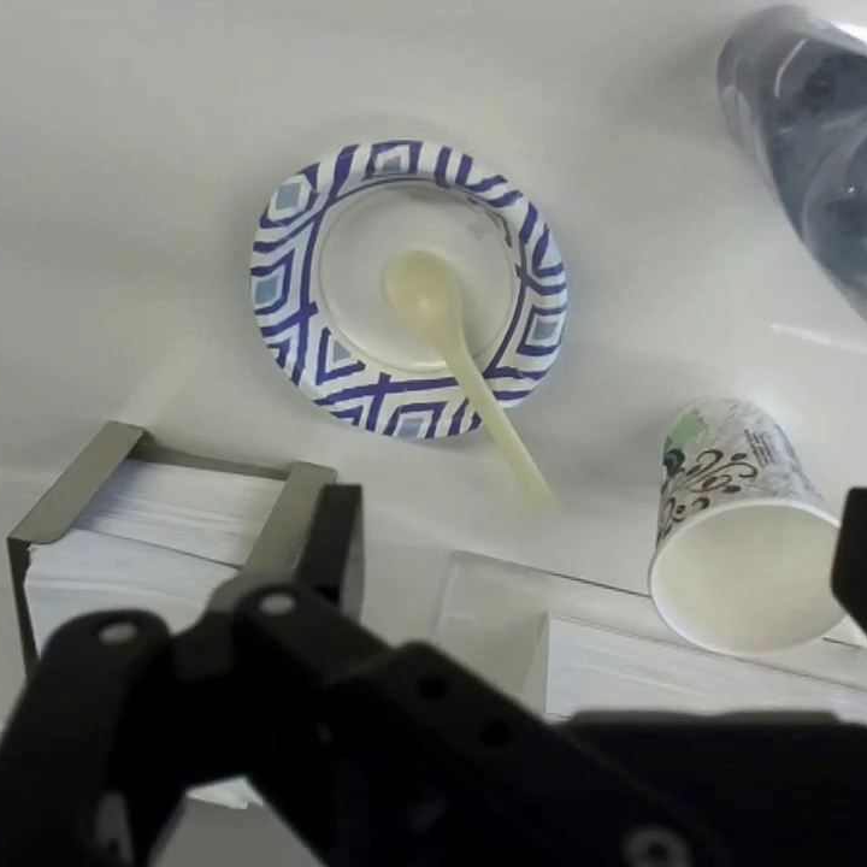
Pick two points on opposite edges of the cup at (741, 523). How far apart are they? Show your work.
Physical size ≈ 12.4 cm
Endpoints: (733, 398), (750, 653)
Size in pixels = √((750 - 733)² + (653 - 398)²) = 256 px
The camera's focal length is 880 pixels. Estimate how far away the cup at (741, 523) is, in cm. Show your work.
Depth = focal length · physical size / size in pixels = 880 · 12.4 / 256 = 42.6 cm
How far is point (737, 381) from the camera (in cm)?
44.8
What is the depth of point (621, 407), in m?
0.467
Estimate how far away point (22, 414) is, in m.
0.535
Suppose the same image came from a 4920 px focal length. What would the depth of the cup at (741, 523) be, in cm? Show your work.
Depth = focal length · physical size / size in pixels = 4920 · 12.4 / 256 = 238.3 cm
